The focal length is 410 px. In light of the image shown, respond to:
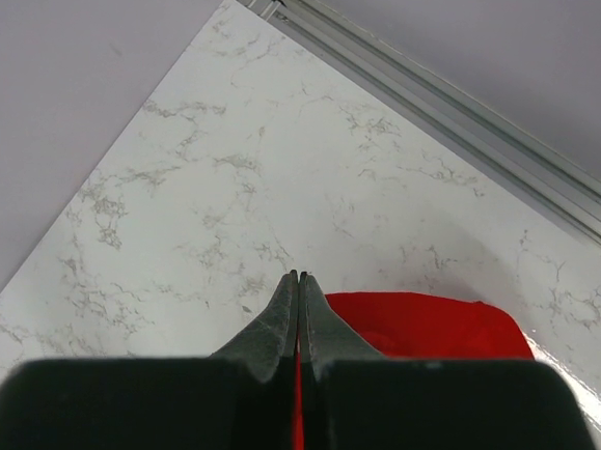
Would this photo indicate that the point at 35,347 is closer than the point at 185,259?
No

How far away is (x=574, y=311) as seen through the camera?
34.0 centimetres

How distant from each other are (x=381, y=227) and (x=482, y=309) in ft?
0.417

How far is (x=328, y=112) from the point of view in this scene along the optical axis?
47.4cm

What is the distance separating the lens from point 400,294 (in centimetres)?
36.6

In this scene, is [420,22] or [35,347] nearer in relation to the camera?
[420,22]

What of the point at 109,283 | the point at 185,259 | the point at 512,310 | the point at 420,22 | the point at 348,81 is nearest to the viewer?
the point at 512,310

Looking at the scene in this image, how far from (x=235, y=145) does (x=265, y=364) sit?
18.55 inches

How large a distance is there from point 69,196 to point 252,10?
39.1 cm

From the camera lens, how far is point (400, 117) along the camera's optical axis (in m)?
0.437

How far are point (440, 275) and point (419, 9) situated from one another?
25.1 cm

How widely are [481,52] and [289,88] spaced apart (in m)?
0.228

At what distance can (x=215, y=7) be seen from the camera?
0.578m

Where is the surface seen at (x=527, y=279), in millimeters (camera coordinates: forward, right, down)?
(359, 204, 49)

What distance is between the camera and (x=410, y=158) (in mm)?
424

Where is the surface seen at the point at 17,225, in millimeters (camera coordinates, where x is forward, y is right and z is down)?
(598, -419, 1)

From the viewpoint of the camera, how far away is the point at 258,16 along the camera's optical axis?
1.825 ft

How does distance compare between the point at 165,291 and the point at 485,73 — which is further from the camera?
the point at 165,291

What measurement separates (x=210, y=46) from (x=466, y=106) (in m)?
0.358

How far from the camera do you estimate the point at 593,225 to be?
1.164ft

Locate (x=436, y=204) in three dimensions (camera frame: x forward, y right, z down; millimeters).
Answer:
(405, 136, -20)

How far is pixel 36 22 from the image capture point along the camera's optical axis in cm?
44.9

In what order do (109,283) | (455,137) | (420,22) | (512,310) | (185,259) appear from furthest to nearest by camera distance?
(109,283) → (185,259) → (455,137) → (420,22) → (512,310)
